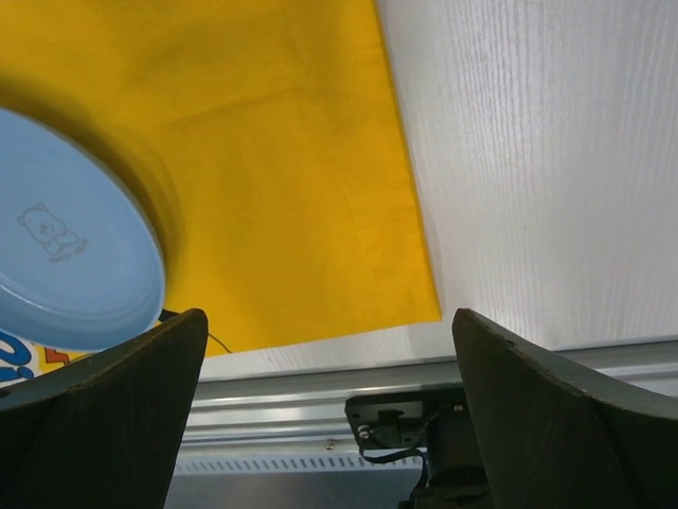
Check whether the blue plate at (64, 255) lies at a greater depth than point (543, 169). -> yes
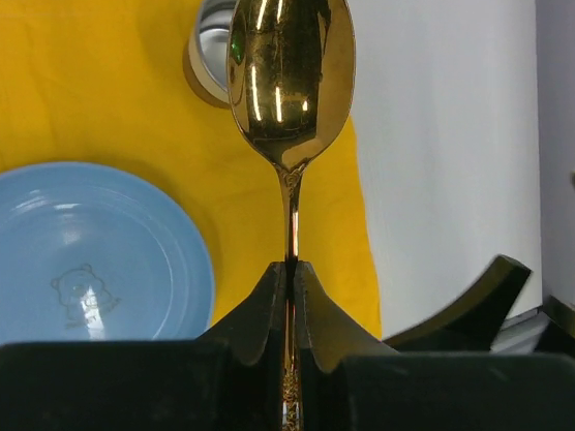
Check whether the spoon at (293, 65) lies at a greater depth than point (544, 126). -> no
